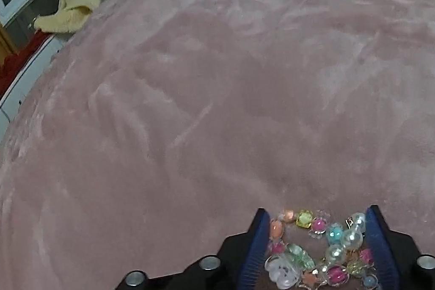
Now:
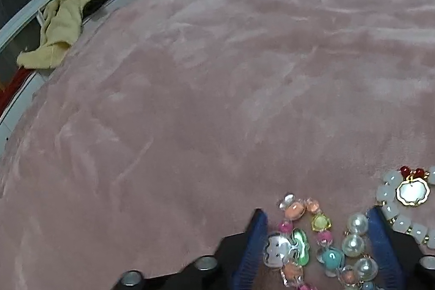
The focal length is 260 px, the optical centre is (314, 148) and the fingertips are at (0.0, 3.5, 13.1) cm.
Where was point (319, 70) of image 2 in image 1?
[388, 54]
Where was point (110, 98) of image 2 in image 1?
[158, 59]
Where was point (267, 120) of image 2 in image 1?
[346, 94]
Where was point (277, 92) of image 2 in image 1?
[352, 70]
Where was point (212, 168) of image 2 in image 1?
[290, 136]
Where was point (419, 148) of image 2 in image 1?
out of view
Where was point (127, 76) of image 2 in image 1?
[176, 39]
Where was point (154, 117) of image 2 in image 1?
[213, 82]
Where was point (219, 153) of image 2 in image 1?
[296, 123]
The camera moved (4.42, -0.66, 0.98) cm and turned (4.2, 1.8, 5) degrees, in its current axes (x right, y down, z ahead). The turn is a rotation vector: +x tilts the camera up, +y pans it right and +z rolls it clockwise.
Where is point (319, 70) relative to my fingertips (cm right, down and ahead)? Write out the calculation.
In image 1: (388, 54)
Lens distortion: too large to triangulate
Depth ~ 19.8 cm
Right of the camera ~ 0.4 cm
Down from the camera ~ -6.1 cm
Offset = (right, down, depth) - fingertips = (0.4, -6.1, 19.8) - (0.0, 3.5, 13.1) = (0.4, -9.6, 6.7) cm
Between the fingers? no
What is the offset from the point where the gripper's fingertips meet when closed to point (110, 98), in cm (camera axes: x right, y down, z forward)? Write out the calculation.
In image 1: (158, 59)
Lens distortion: too large to triangulate
Depth ~ 21.6 cm
Right of the camera ~ -22.3 cm
Down from the camera ~ -5.5 cm
Offset = (right, down, depth) - fingertips = (-22.3, -5.5, 21.6) - (0.0, 3.5, 13.1) = (-22.3, -9.0, 8.5) cm
Between the fingers? no
